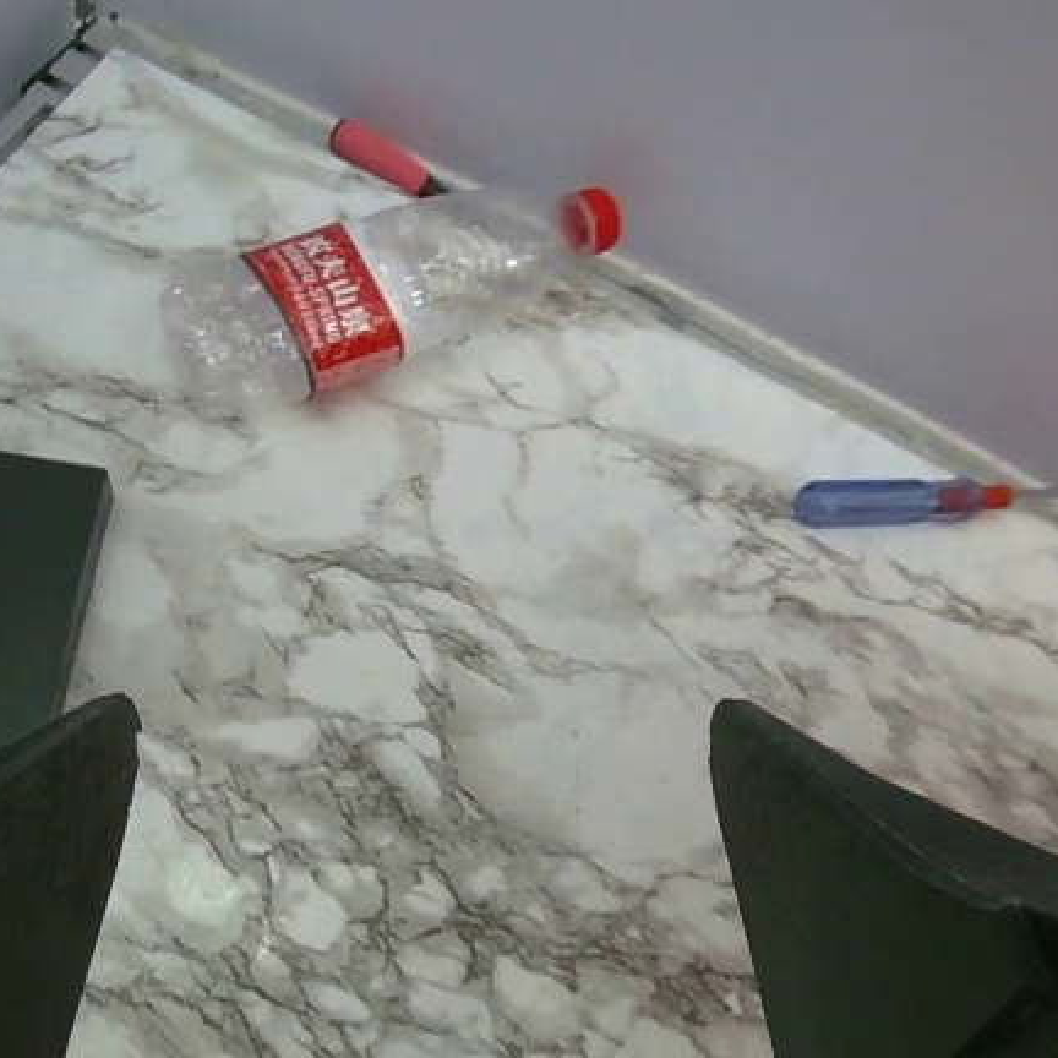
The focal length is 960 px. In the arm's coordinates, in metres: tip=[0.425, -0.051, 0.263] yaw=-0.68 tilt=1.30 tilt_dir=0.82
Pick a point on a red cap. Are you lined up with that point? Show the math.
Red cap: pixel (591, 214)
Going straight down, the gripper lands at: (295, 900)
Error right in the image ~ 0.118 m
Error up in the image ~ 0.322 m
Image right, in the arm's axes = (cos(yaw), sin(yaw)) = (cos(-0.68), sin(-0.68)) = (0.778, -0.629)
Image up, in the arm's axes = (-sin(yaw), cos(yaw)) = (0.629, 0.778)
Move = error right * image right + error up * image up = 0.118 * (0.778, -0.629) + 0.322 * (0.629, 0.778) = (0.294, 0.176) m
Target = tip + move = (0.425, -0.051) + (0.294, 0.176) = (0.719, 0.125) m
Distance to move = sqrt(0.294**2 + 0.176**2) = 0.343 m
Lined up (within 0.02 m)? 0.343 >= 0.02, so no
